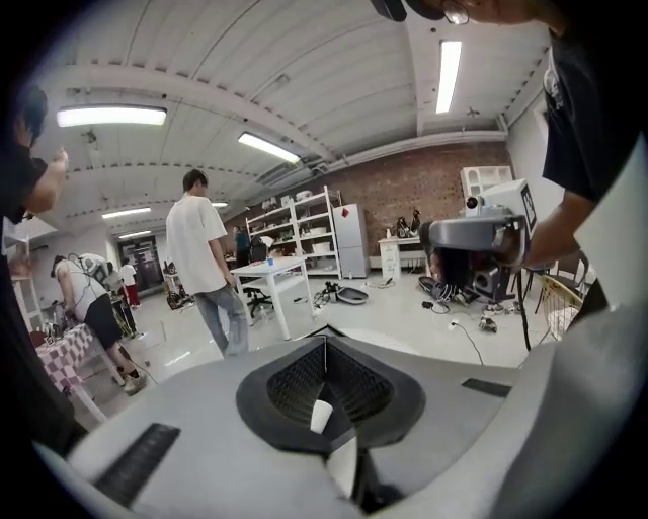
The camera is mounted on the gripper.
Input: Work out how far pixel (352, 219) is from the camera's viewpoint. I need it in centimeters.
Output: 297.8 cm.
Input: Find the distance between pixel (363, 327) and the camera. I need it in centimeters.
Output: I'd estimate 156.8 cm.
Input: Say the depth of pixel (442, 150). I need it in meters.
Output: About 2.264 m.
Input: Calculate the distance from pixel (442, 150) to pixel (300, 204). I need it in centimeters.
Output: My estimate is 343.7 cm.
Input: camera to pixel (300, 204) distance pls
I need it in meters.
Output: Its depth is about 3.588 m.
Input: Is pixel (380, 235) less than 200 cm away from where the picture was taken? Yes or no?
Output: No
